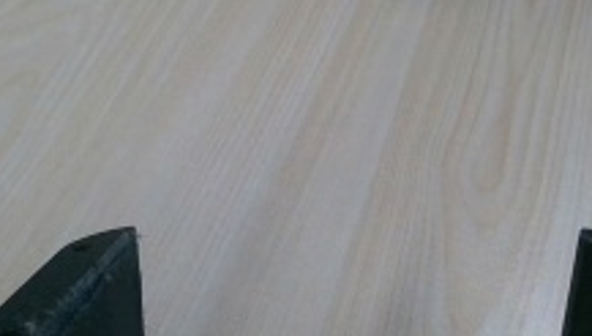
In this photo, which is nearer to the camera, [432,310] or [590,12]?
[432,310]

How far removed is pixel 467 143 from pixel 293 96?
0.203ft

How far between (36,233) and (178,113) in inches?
2.40

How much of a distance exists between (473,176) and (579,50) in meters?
0.08

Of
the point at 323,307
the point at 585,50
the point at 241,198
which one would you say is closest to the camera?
the point at 323,307

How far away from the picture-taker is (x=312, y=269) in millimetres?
167

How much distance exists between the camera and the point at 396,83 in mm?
217

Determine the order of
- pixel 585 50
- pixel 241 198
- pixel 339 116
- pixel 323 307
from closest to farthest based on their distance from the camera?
pixel 323 307 → pixel 241 198 → pixel 339 116 → pixel 585 50

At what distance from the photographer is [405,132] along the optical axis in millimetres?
201

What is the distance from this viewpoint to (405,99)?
8.32 inches

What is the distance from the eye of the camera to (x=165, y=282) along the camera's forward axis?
0.533 ft

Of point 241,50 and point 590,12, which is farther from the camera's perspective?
point 590,12

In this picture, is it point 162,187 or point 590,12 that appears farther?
point 590,12

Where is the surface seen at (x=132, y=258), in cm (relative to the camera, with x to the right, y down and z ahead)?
(-2.5, 1.4, 8.8)

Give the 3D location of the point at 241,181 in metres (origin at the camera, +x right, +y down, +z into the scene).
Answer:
(-0.017, 0.005, 0.185)

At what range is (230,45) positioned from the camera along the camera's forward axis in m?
0.23

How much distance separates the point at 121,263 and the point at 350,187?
110mm

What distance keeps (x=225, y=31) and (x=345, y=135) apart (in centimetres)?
6.8

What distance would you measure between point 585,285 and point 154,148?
14.0cm

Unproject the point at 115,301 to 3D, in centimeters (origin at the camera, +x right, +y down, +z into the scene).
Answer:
(-2.5, 1.9, 8.1)

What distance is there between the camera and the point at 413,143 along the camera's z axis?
0.20 meters

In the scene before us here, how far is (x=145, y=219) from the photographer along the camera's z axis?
17.5 cm

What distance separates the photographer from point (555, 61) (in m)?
0.23
